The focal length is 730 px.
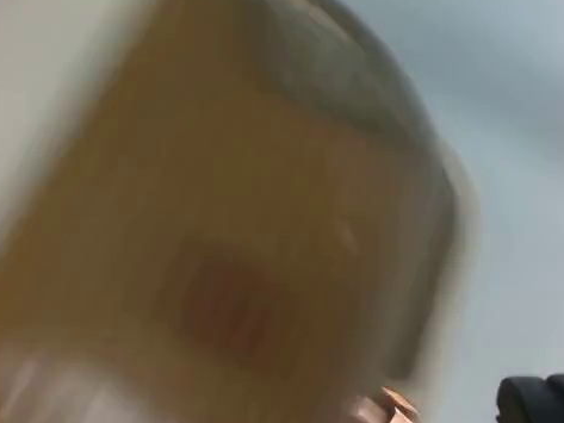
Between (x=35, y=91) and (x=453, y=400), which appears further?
(x=35, y=91)

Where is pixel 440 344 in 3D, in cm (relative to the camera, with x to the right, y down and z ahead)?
(9.3, 7.9, 43.3)

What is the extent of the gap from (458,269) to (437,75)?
0.15 metres

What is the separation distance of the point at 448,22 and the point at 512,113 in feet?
0.31

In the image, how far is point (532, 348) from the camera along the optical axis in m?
0.43

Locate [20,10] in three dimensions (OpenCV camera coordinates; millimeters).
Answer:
(-182, -140, 511)

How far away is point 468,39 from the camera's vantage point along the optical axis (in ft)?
1.79

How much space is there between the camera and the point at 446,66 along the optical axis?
21.14 inches

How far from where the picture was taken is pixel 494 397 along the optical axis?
0.41 metres

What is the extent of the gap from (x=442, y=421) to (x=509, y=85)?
245 mm

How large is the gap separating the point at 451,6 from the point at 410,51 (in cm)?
5.4

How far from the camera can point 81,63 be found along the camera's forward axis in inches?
19.11

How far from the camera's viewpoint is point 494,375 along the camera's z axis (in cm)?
42.0

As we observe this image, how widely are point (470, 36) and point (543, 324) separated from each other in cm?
22.6

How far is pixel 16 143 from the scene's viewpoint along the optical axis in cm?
46.2

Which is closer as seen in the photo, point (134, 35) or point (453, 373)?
point (453, 373)

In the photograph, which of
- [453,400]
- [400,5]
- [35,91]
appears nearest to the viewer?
[453,400]

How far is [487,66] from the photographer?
0.53 m

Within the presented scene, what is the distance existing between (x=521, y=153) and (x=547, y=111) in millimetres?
39

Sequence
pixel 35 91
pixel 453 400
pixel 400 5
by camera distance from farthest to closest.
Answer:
1. pixel 400 5
2. pixel 35 91
3. pixel 453 400

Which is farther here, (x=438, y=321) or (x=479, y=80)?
(x=479, y=80)

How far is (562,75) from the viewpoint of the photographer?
524 millimetres

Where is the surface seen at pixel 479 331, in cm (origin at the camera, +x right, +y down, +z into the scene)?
(11.6, 7.1, 43.6)
